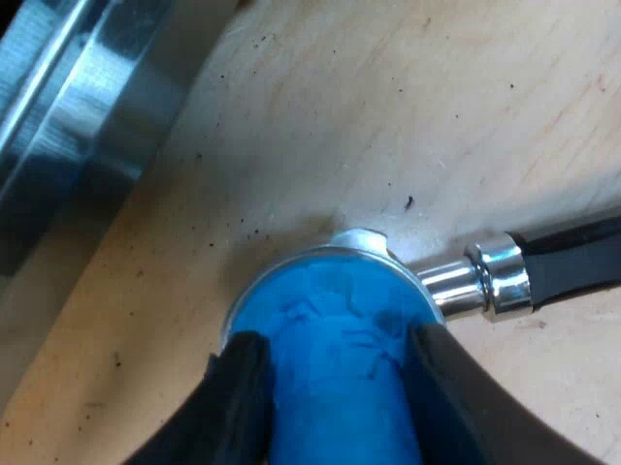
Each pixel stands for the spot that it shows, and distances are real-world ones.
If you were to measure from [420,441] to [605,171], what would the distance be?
0.132 metres

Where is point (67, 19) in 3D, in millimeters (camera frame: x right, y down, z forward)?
(-54, -49, 127)

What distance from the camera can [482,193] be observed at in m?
0.192

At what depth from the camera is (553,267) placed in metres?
0.170

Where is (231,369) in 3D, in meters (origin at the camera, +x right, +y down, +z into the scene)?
(-0.015, 0.020, 0.098)

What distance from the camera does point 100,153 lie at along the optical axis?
0.140 meters

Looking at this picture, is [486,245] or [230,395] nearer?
[230,395]

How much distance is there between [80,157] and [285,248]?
0.234 feet

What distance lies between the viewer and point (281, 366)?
0.360 feet

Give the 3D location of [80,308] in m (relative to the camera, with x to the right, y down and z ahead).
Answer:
(-0.073, 0.019, 0.182)

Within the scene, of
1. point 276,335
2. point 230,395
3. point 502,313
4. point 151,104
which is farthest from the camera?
point 502,313

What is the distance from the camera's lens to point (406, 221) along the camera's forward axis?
0.190 m

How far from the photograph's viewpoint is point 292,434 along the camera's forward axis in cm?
9.4

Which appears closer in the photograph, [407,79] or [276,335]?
[276,335]

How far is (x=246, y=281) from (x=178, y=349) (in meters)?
0.030

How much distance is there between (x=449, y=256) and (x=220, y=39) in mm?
100

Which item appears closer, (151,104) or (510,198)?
(151,104)

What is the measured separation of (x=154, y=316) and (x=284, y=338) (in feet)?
0.268

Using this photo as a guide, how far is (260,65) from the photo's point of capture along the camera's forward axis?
184 mm

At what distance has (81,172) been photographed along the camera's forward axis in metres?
0.137

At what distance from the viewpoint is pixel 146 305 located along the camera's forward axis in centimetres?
18.4

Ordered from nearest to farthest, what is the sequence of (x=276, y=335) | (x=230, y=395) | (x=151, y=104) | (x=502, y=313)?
(x=230, y=395), (x=276, y=335), (x=151, y=104), (x=502, y=313)

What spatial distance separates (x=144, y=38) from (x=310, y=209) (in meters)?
0.074
